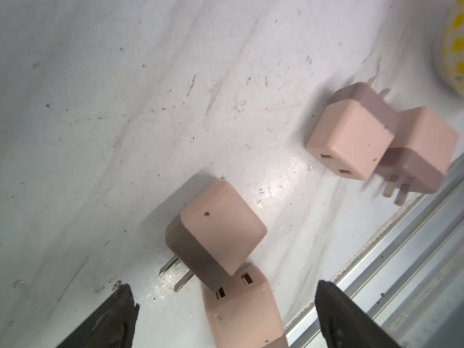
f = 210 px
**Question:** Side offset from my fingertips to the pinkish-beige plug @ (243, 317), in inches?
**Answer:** Right 0.5 inches

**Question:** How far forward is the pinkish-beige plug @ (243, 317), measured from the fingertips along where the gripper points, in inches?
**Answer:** Approximately 0.4 inches

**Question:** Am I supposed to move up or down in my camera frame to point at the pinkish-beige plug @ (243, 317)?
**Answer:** Down

